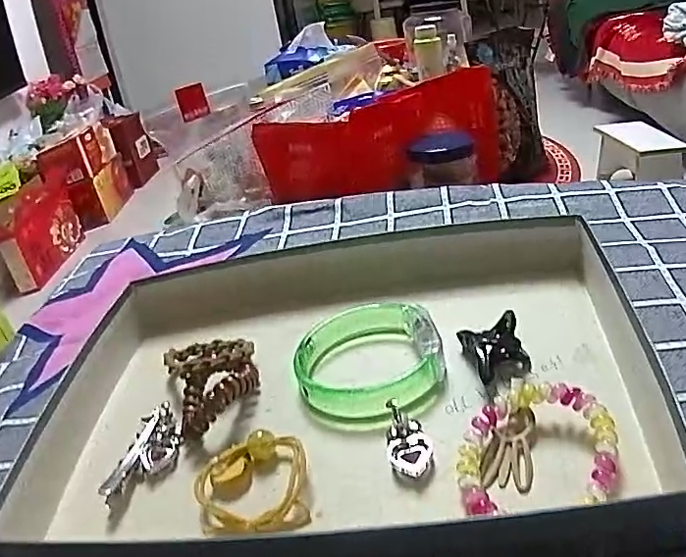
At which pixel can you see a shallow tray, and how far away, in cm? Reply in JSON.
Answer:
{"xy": [349, 532], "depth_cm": 17.6}

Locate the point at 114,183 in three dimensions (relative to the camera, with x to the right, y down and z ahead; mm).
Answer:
(-1062, -478, 2658)

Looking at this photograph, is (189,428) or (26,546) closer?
(26,546)

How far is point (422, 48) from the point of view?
1.121m

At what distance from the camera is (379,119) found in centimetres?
77.8

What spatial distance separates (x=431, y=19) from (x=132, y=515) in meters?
1.226

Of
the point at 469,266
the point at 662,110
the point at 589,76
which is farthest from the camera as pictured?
the point at 589,76

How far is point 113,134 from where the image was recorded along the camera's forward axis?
8.964 ft

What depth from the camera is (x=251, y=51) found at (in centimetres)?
457.5

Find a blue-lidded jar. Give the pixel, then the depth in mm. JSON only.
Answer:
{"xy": [441, 157], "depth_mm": 771}

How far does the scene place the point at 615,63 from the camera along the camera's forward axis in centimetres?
203.9

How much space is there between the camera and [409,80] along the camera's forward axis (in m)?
1.116

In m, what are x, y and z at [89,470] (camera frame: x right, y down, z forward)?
(-0.137, 0.092, 0.287)

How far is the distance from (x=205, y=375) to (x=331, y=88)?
2.913ft

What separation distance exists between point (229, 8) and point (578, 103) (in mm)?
2976

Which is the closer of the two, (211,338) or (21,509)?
(21,509)

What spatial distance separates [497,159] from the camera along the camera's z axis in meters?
0.873

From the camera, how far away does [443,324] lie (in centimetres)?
31.9

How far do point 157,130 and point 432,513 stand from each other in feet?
2.957
